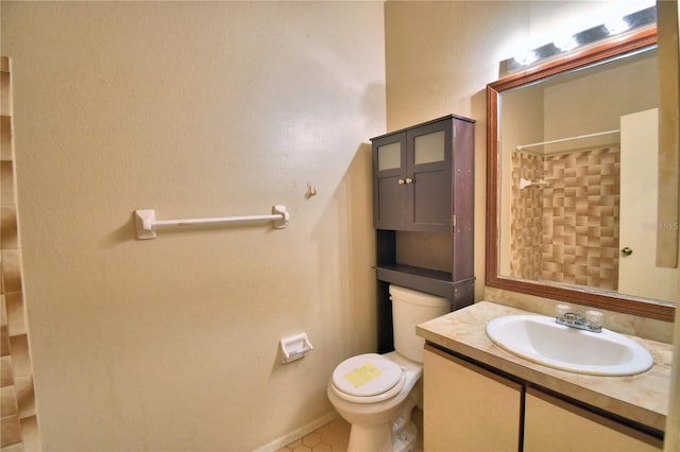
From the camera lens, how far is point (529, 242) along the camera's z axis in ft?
4.52

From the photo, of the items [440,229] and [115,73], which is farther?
[440,229]

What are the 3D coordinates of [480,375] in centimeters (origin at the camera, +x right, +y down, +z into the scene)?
(49, 52, 103)

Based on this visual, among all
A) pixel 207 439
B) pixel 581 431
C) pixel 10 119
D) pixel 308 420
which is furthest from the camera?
pixel 308 420

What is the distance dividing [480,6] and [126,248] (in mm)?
1957

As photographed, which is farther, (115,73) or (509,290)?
(509,290)

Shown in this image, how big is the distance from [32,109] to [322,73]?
1236 mm

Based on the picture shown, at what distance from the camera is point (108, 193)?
1.15m

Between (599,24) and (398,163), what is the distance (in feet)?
3.14

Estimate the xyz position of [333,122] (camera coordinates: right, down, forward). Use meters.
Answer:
(-0.04, -0.60, 1.71)

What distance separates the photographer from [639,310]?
1.05 meters

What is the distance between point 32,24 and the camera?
1.01 m

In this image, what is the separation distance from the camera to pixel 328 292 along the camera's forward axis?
173cm

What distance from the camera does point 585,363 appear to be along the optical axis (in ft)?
3.53

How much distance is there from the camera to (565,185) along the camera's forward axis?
1.26 meters

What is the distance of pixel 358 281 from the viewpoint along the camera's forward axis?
1872 mm

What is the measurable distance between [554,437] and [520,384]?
149 mm

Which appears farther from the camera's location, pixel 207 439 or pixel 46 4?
pixel 207 439

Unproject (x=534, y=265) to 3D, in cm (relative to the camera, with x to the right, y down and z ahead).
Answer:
(89, 18, 135)

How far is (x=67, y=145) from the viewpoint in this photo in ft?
3.53

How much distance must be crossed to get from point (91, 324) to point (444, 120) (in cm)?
174

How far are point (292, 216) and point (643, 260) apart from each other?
4.75 feet

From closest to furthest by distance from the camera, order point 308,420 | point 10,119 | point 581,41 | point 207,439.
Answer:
point 10,119
point 581,41
point 207,439
point 308,420
